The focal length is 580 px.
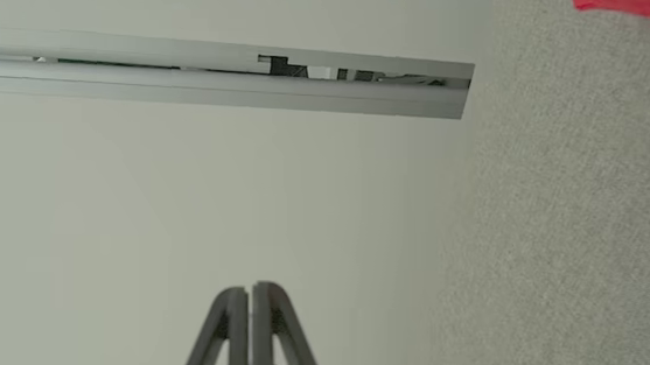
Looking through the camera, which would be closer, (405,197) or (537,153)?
(537,153)

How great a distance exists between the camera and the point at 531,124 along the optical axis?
303 mm

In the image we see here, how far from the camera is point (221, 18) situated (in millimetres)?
665

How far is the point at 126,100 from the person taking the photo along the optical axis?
0.69 metres

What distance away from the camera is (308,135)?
721mm

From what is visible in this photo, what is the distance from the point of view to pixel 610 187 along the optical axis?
0.762 feet

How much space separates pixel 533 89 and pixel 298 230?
0.48m

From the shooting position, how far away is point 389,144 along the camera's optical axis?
2.399ft

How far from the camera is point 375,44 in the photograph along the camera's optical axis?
0.69 metres

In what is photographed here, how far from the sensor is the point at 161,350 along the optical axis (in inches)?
31.19

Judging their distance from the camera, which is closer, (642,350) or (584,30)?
(642,350)

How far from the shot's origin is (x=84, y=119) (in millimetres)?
686

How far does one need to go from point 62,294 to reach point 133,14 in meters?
0.38

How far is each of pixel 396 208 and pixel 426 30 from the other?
0.21 m

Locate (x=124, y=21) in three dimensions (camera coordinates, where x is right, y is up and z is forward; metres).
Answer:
(-0.229, 0.184, 0.657)

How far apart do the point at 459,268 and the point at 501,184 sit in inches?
2.91

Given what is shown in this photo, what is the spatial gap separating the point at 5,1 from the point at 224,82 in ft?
0.87

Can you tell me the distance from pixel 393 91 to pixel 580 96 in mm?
457

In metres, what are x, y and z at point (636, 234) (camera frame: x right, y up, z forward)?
(0.107, -0.019, 0.213)

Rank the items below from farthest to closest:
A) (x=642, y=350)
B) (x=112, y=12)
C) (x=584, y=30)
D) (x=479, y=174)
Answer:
(x=112, y=12)
(x=479, y=174)
(x=584, y=30)
(x=642, y=350)

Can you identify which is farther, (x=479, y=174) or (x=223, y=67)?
(x=223, y=67)

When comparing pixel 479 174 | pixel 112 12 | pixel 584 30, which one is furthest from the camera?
pixel 112 12

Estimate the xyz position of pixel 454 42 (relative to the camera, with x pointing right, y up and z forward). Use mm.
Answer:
(142, 156, 697)
